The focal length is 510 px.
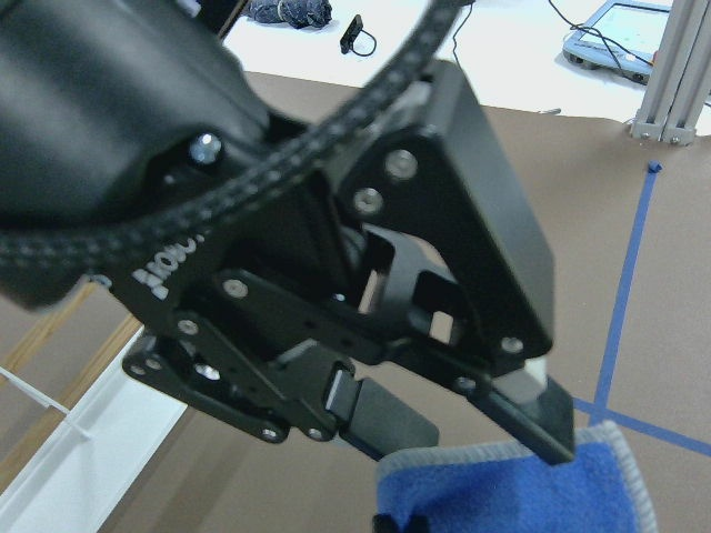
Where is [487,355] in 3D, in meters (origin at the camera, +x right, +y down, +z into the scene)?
(0.033, 0.023, 0.129)

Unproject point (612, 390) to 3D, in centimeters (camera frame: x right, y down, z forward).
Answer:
(21.9, 10.8, 44.0)

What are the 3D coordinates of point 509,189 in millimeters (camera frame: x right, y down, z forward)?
(33, -17, 112)

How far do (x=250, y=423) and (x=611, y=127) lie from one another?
2.142 ft

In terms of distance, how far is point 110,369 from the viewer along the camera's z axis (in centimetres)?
52.8

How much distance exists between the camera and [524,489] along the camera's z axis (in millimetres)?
173

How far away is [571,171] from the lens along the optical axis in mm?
619

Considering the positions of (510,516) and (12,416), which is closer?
(510,516)

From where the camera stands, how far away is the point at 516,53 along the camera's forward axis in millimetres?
1004

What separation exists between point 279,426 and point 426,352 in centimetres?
6.2

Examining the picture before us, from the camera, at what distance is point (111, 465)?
46.3 cm

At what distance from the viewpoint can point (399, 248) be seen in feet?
0.45

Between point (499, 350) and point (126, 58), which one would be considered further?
point (499, 350)

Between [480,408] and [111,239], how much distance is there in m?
0.10

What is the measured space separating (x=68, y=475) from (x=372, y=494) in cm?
27.7

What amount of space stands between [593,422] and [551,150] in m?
0.36

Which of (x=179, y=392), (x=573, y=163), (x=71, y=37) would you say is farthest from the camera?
(x=573, y=163)

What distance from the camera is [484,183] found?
0.334 ft

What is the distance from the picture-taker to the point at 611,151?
0.63 metres

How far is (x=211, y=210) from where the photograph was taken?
0.10 metres

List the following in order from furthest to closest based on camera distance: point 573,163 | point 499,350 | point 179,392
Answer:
point 573,163
point 179,392
point 499,350

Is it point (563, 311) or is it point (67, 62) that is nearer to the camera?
point (67, 62)

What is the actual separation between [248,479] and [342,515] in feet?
0.29
